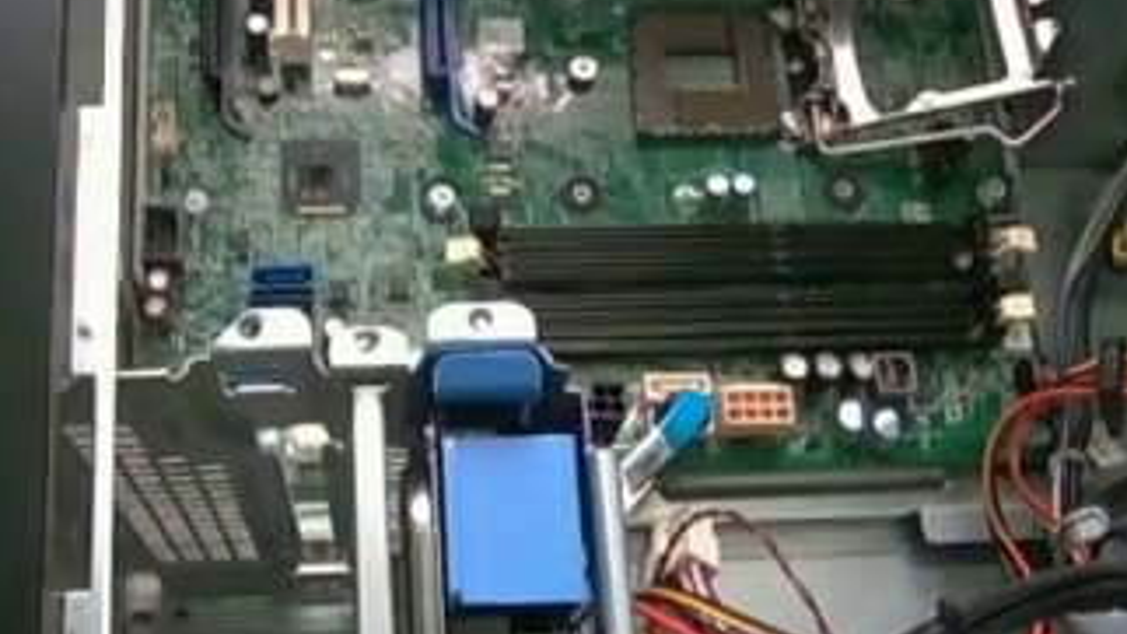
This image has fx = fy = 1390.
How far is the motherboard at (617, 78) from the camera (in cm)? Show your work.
Actual size: about 22.3 cm
Edge pixels: (153, 57), (943, 93)
Apparent size = sqrt((943 - 153)^2 + (93 - 57)^2) = 791 px
Distance from the camera = focal length * actual size / apparent size = 1390 * 22.3 / 791 = 39.2 cm
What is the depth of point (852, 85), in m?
0.395
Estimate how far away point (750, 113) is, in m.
0.395
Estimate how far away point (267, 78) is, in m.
0.386
